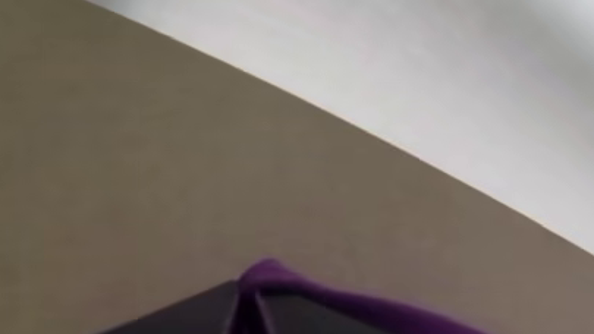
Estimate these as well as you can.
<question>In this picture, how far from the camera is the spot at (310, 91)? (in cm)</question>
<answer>45.6 centimeters</answer>
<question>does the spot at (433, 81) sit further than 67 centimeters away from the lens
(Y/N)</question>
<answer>N</answer>
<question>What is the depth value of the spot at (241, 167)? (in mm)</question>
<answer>299 millimeters</answer>
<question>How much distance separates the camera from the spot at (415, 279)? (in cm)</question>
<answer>31.9 centimeters</answer>
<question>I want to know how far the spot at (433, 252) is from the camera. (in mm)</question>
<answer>339 millimeters</answer>
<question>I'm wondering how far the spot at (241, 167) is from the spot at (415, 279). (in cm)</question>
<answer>13.4 centimeters</answer>
